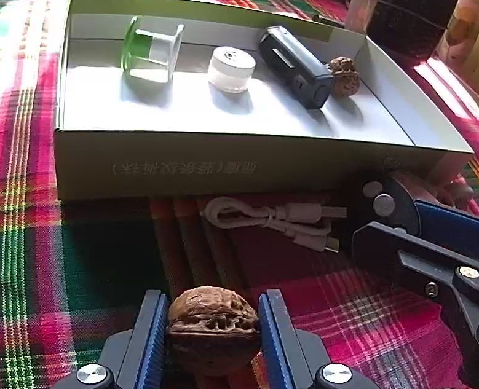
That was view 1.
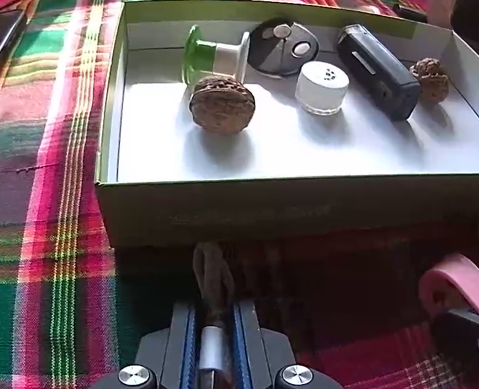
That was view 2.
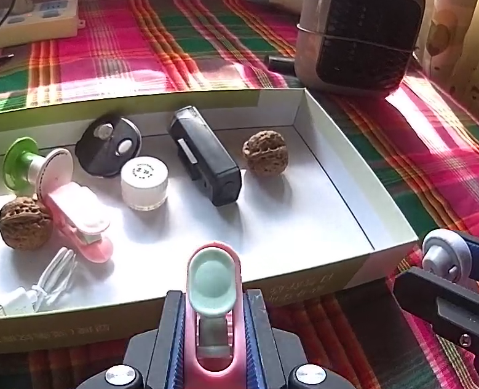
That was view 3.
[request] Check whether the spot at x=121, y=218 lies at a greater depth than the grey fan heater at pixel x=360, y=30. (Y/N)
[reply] N
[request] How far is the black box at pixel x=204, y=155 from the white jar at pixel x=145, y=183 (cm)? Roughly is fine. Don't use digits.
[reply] four centimetres
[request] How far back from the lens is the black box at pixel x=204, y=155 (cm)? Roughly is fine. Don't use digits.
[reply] twenty-two centimetres
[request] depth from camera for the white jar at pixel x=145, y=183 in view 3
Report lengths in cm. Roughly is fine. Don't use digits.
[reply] twenty centimetres
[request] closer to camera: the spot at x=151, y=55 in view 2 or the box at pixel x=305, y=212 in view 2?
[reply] the box at pixel x=305, y=212 in view 2
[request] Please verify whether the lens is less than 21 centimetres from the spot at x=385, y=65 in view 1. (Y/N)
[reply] N
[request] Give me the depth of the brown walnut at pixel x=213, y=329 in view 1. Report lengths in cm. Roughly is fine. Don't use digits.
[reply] ten centimetres
